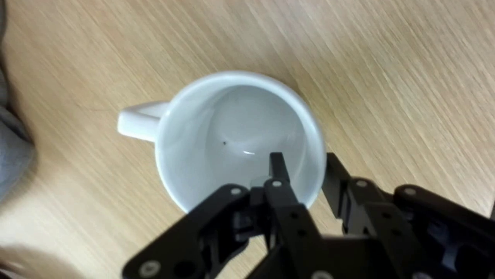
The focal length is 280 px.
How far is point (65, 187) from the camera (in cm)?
29.2
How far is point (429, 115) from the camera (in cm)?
21.8
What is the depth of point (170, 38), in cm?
23.1
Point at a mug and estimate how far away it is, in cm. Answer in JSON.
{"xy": [236, 118], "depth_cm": 23.5}
